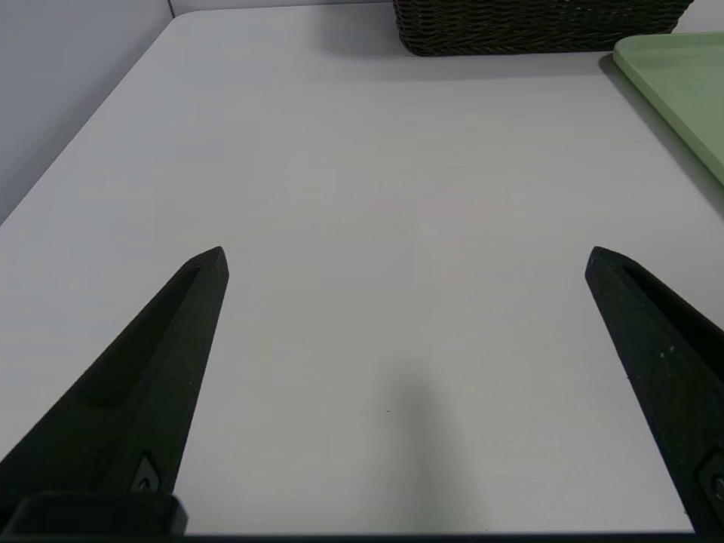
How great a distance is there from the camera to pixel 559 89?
0.383 metres

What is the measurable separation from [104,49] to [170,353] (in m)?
0.463

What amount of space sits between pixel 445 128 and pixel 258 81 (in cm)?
17.7

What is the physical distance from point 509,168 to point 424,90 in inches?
4.92

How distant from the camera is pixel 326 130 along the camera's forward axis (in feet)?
1.164

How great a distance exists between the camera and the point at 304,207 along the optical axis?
0.290 meters

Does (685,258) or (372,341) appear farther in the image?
(685,258)

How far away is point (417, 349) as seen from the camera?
0.213 metres

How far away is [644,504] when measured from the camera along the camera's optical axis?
0.530 feet

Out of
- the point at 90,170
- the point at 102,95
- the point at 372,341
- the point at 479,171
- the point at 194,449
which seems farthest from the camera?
the point at 102,95

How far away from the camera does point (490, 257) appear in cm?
25.1

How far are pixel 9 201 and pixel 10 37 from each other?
0.115 meters

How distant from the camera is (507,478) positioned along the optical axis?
6.72 inches

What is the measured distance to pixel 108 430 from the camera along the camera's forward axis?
69 mm

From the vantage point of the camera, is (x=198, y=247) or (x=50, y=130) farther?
(x=50, y=130)

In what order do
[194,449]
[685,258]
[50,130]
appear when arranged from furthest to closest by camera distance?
[50,130], [685,258], [194,449]

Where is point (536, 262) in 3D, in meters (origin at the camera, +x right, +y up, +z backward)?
(0.089, 0.004, -0.246)

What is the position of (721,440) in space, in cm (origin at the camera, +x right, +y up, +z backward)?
(5.6, -2.6, -7.4)

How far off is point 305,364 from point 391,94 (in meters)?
0.259

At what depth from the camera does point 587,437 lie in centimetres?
18.0

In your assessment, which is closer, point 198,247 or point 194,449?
point 194,449

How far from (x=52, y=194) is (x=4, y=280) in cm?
7.8

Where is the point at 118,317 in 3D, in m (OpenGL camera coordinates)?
(-0.118, -0.022, -0.236)
